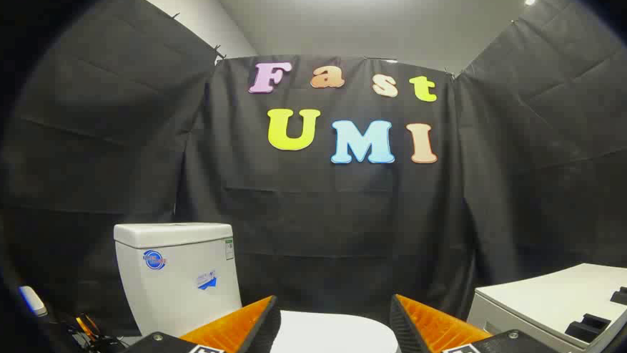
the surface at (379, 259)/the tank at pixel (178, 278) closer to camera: the tank at pixel (178, 278)
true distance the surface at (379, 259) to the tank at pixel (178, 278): 115 centimeters
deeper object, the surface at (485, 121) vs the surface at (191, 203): the surface at (191, 203)
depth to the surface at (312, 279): 127 centimeters
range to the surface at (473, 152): 117 centimeters
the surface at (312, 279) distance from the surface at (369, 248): 41 centimeters
